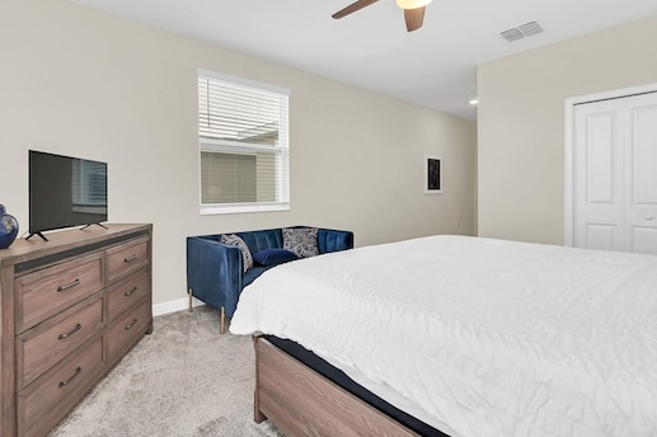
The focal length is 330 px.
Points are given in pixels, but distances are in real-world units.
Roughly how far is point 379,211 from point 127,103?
12.6 feet

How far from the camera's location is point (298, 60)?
384 cm

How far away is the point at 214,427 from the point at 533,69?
4495 millimetres

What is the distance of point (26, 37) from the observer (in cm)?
228

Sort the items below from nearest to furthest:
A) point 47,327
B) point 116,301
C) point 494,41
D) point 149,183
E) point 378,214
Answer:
point 47,327
point 116,301
point 149,183
point 494,41
point 378,214

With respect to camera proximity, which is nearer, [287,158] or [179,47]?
[179,47]

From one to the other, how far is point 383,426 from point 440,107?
605cm

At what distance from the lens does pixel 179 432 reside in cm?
165

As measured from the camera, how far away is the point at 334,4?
107 inches

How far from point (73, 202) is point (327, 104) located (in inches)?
131

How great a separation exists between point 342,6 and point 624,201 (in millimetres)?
3275

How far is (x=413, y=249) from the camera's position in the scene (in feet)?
7.35

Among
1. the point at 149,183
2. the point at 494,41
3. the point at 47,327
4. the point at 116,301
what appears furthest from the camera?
the point at 494,41

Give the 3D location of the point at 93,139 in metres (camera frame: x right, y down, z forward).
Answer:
(-2.01, -0.68, 2.64)

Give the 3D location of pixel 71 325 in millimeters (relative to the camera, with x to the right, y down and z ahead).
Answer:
(-1365, 565, 1690)

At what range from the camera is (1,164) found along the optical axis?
223cm

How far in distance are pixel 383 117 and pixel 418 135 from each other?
102cm

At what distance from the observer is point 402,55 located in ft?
12.6

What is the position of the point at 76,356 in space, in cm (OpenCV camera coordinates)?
(-137, 74, 174)

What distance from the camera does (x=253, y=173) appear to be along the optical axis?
3.86 meters

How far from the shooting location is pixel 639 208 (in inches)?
136
